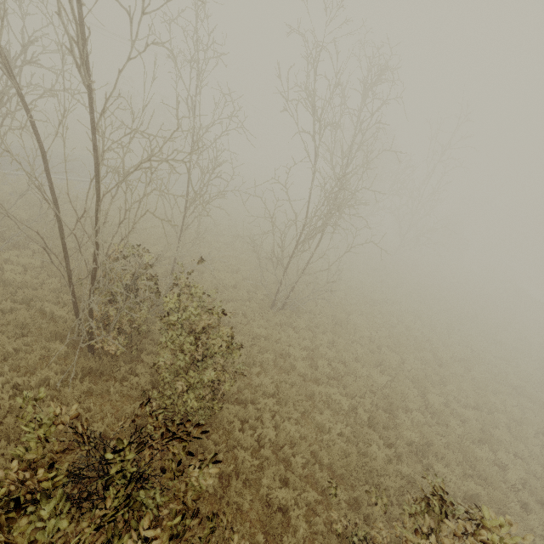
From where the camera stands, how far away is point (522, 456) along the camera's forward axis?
10.3 metres

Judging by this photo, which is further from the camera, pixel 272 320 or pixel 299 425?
pixel 272 320

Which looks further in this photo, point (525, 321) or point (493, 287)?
point (493, 287)

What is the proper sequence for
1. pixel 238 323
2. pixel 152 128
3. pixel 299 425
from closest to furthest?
1. pixel 299 425
2. pixel 238 323
3. pixel 152 128

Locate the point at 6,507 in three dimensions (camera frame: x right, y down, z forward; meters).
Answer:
(-2.30, 2.04, 2.36)

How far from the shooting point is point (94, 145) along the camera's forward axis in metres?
5.61

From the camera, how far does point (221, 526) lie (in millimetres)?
3025

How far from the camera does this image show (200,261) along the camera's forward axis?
7.16 meters

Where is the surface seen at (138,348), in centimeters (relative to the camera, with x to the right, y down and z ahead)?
(-416, 239, 845)

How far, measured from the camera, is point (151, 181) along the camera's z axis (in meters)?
6.54

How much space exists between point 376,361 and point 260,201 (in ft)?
81.0

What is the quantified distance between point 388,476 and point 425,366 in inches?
297

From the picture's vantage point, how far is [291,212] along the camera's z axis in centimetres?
3444

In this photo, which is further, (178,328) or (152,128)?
(152,128)

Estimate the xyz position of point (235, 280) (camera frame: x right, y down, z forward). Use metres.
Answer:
(-1.88, 0.46, 14.14)

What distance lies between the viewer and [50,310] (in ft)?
28.1

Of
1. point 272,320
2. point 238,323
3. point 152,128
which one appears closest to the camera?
point 238,323

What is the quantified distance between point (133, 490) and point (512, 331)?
28480 millimetres

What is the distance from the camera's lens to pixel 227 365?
359 inches

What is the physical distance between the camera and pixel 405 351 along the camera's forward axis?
13453 mm
